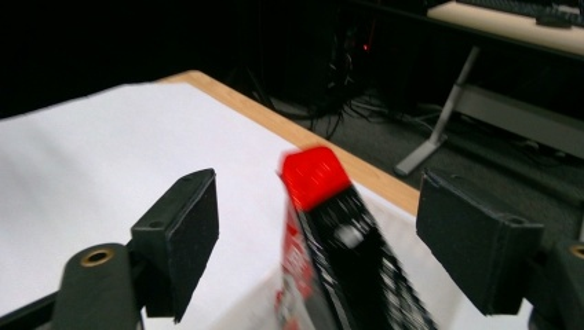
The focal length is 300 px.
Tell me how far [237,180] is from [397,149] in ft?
4.630

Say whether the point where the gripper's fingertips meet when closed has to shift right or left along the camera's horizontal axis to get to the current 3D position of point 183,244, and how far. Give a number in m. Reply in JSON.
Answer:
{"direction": "left", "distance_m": 0.035}

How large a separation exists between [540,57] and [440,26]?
1.077ft

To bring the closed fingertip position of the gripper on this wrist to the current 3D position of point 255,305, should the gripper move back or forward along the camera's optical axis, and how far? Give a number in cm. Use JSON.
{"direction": "forward", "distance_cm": 19.1}

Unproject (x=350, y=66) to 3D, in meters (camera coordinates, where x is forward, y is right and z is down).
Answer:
(1.865, 0.368, -0.612)

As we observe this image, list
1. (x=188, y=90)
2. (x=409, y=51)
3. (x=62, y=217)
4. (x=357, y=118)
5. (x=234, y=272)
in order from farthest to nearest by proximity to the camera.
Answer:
(x=357, y=118)
(x=409, y=51)
(x=188, y=90)
(x=62, y=217)
(x=234, y=272)

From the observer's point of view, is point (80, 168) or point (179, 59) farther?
point (179, 59)

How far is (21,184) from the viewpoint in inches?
15.79

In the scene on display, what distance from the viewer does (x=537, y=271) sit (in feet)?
0.209

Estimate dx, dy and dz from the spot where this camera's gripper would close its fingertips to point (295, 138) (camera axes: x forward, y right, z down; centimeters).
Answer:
(43.2, -0.2, -5.5)

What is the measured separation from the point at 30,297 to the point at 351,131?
64.26 inches

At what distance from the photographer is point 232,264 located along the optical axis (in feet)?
1.108

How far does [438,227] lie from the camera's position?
0.296ft

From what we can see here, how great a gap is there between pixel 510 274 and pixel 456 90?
166.1cm

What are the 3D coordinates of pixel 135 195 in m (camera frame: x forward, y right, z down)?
(0.402, -0.210, 0.042)

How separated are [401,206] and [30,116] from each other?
635 mm

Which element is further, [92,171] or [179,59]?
[179,59]

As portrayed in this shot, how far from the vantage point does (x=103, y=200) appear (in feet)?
1.287

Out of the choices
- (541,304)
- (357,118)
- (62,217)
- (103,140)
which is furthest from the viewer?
(357,118)

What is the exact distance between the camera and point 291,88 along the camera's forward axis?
5.990ft

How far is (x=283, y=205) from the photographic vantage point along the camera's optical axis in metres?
0.409

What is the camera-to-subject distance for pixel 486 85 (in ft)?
5.062

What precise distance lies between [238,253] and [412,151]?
1526 millimetres

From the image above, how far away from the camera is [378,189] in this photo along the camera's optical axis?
45.7 cm

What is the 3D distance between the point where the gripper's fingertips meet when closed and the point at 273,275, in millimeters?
248

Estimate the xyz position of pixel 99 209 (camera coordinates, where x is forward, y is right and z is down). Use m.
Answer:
(0.380, -0.245, 0.058)

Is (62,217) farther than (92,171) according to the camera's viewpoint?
No
